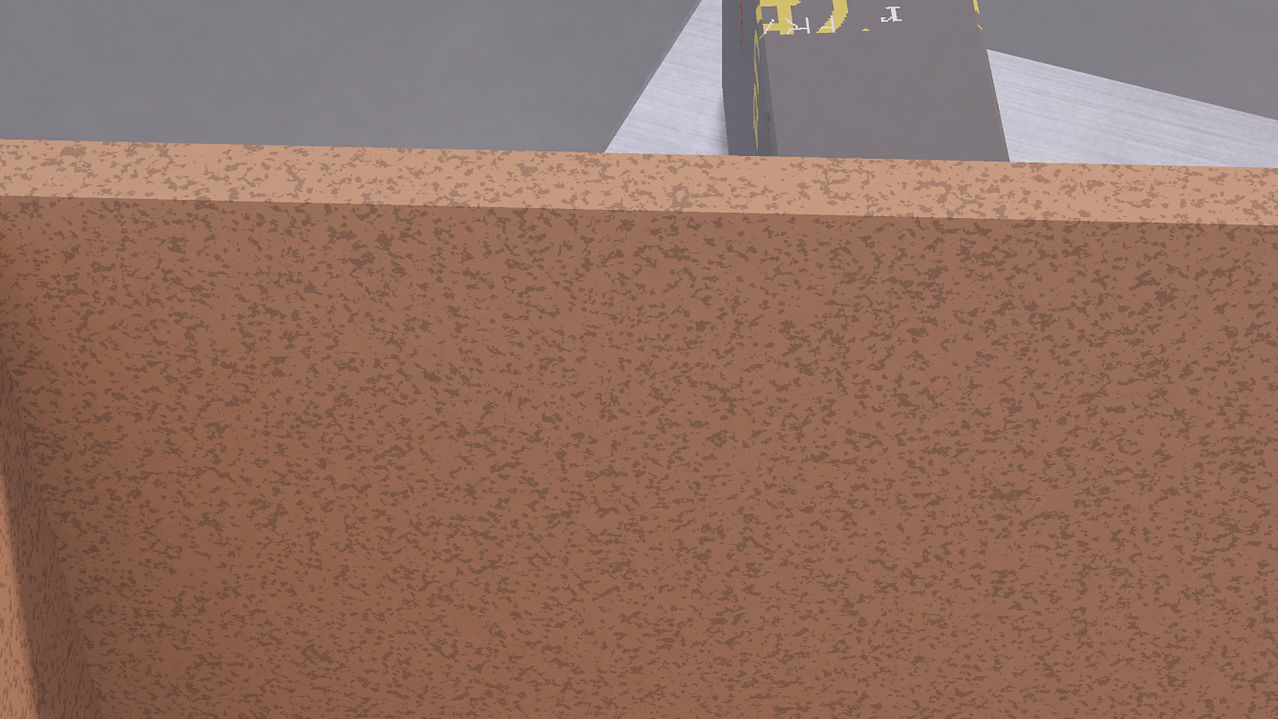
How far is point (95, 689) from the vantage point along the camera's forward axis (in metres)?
0.37

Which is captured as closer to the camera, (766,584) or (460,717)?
(766,584)

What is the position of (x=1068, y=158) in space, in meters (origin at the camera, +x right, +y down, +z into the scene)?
(0.090, -0.042, 0.561)

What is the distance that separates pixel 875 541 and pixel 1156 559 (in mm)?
36

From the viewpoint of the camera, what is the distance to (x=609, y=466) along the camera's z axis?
0.33 metres

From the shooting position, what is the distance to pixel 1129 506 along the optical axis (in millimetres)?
335

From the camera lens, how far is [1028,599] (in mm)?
349

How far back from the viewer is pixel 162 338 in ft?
1.06

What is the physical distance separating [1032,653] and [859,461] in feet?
0.15

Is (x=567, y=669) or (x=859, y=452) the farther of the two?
(x=567, y=669)

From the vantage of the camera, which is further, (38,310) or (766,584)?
(766,584)

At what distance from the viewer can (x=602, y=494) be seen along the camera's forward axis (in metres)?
0.34

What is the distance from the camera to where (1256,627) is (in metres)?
0.35

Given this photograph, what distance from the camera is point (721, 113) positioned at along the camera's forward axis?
22.57 inches

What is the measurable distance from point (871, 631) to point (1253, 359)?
0.07m

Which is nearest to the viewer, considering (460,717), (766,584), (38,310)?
(38,310)

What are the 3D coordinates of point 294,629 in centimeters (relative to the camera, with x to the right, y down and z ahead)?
(-4.6, 3.6, 36.2)

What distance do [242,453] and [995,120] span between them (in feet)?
0.50

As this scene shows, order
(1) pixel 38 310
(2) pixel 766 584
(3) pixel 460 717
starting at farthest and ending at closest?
(3) pixel 460 717 > (2) pixel 766 584 > (1) pixel 38 310

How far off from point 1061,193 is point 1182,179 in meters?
0.01

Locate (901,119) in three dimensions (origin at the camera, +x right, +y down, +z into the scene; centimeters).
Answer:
(4.2, -3.9, 43.2)

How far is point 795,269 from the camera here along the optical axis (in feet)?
1.01

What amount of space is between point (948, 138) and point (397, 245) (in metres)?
0.14
